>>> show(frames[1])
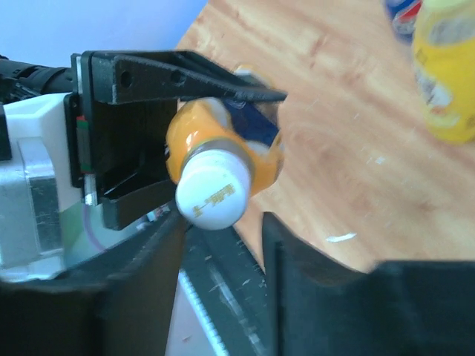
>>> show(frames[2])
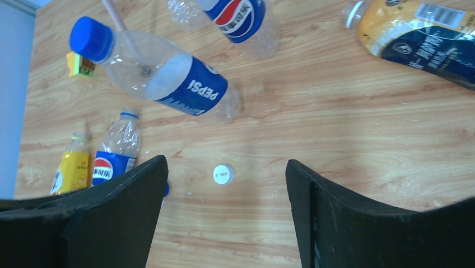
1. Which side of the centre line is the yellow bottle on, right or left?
Left
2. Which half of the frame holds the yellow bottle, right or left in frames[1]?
Right
